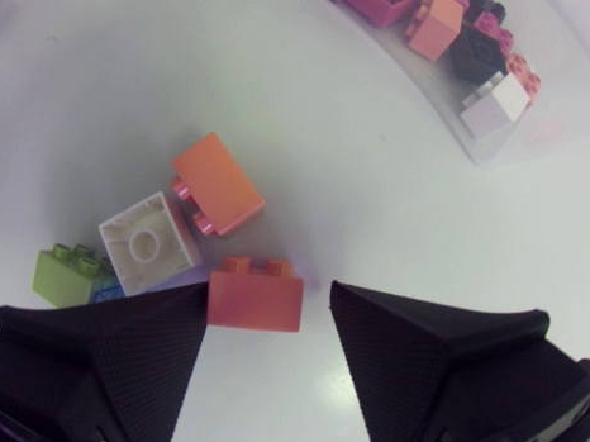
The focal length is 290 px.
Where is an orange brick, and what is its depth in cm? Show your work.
Pixel: (219, 184)
Endpoints: (193, 202), (240, 167)
Size in pixels = sqrt((240 - 193)^2 + (202 - 167)^2) = 59 px
Real size: about 2.0 cm
Depth = focal length * real size / size in pixels = 290 * 2.0 / 59 = 9.8 cm
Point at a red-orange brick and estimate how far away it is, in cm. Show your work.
Pixel: (256, 295)
Endpoints: (209, 289), (301, 297)
Size in pixels = sqrt((301 - 209)^2 + (297 - 289)^2) = 92 px
Real size: about 3.1 cm
Depth = focal length * real size / size in pixels = 290 * 3.1 / 92 = 9.8 cm
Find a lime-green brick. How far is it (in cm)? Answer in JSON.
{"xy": [66, 274], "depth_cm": 8.9}
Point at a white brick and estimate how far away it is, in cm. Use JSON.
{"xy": [147, 241], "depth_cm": 10.4}
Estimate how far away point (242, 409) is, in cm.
11.6
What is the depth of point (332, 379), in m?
0.119
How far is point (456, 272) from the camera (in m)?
0.127
